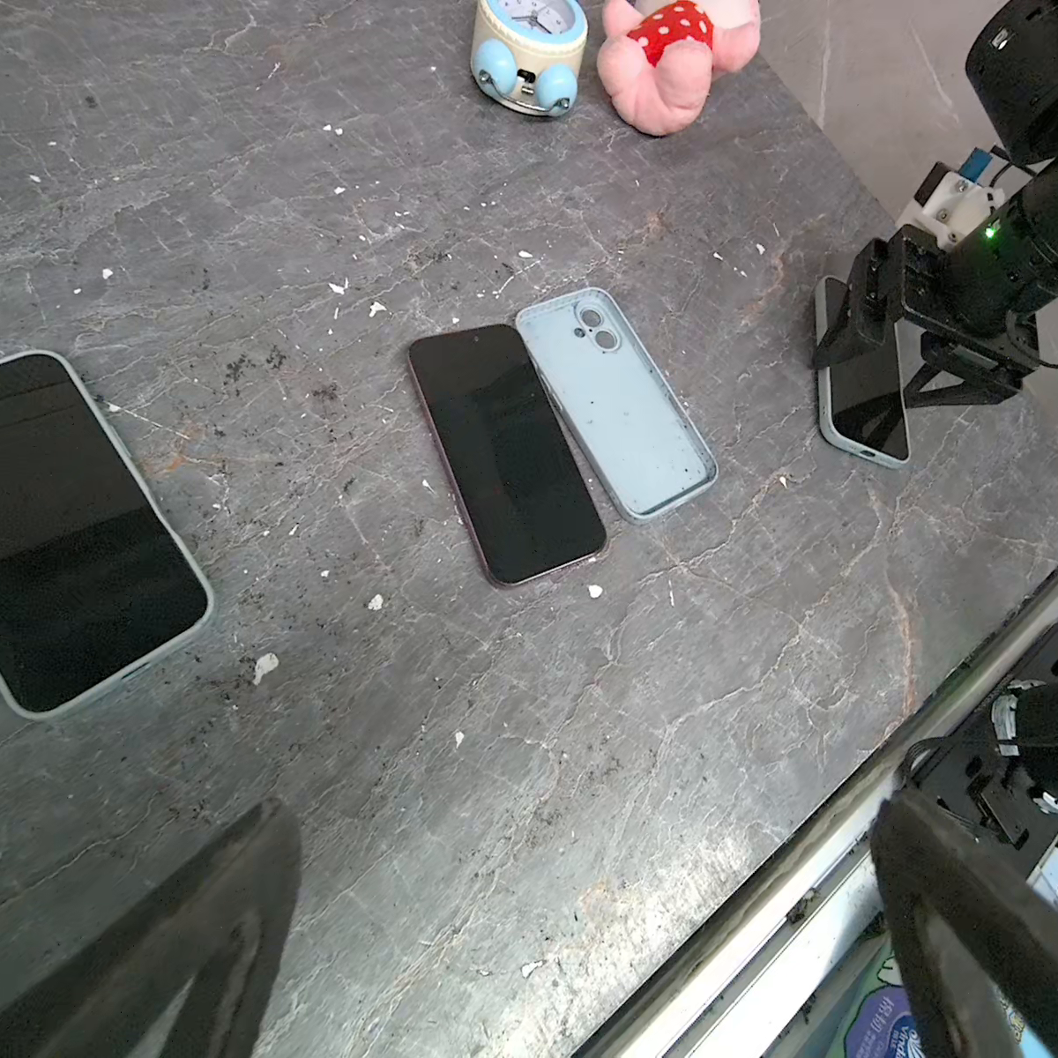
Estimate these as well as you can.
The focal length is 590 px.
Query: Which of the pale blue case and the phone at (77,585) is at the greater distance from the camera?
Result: the pale blue case
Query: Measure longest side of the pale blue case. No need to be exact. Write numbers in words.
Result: six inches
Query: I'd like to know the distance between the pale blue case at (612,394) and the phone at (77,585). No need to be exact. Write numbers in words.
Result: eleven inches
